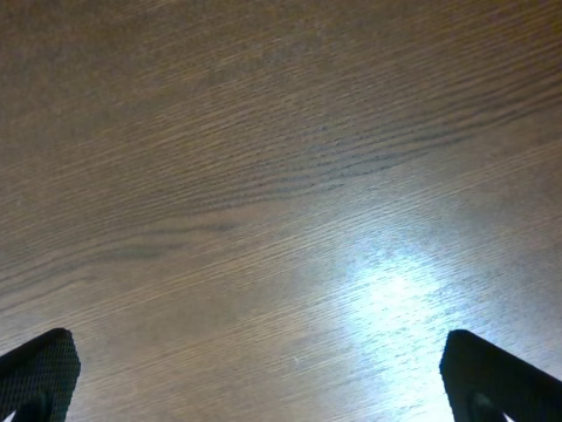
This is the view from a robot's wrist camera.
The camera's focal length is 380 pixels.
Question: The surface at x=390, y=335 or the surface at x=75, y=276, farther from camera?
Answer: the surface at x=390, y=335

Question: Need to know if the surface at x=204, y=31 is further from the camera than the surface at x=13, y=403. True or false?
Answer: true

Question: Give me the range from the camera to the surface at x=341, y=142.
Answer: approx. 10 inches

Question: Along the viewing direction, how far away is the surface at x=296, y=33?
Answer: approx. 9 inches

Question: How far off is the surface at x=353, y=226 from whoever took this picture?
Answer: approx. 10 inches

Question: What is the direct line distance between the surface at x=296, y=33 and the surface at x=204, y=31?
Answer: approx. 2 inches

Question: dist the surface at x=390, y=335 to the surface at x=13, y=403?
Answer: approx. 11 inches

